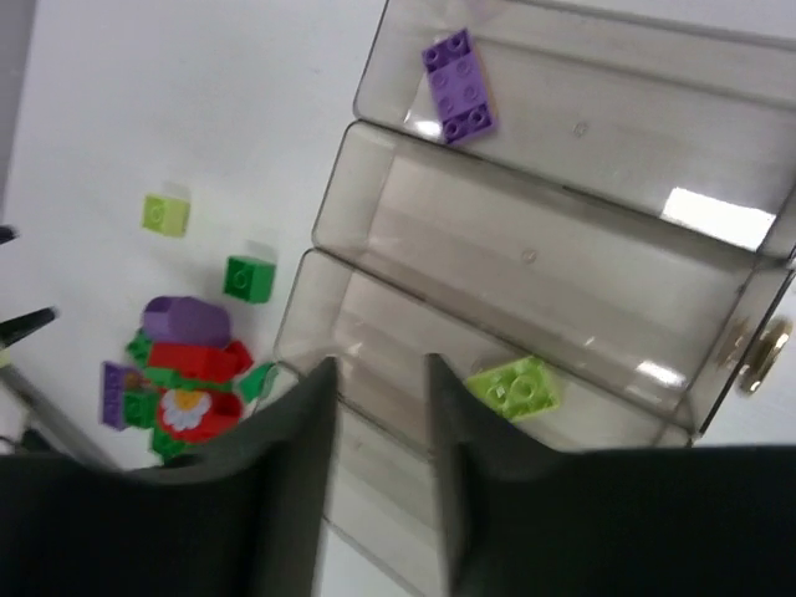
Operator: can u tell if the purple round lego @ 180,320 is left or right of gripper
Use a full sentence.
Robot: The lateral correction needed for the purple round lego @ 180,320 is to the left.
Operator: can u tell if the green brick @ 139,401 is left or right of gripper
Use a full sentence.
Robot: The lateral correction needed for the green brick @ 139,401 is to the left.
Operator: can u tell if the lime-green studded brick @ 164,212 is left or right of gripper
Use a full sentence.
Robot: The lateral correction needed for the lime-green studded brick @ 164,212 is to the left.
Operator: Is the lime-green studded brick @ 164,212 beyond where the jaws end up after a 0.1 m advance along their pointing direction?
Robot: Yes.
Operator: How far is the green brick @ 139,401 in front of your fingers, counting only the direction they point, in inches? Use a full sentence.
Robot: The approach-axis offset between the TCP and the green brick @ 139,401 is 5.4 in.
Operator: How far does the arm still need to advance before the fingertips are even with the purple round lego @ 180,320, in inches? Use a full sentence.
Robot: The approach depth from the fingertips to the purple round lego @ 180,320 is about 5.7 in.
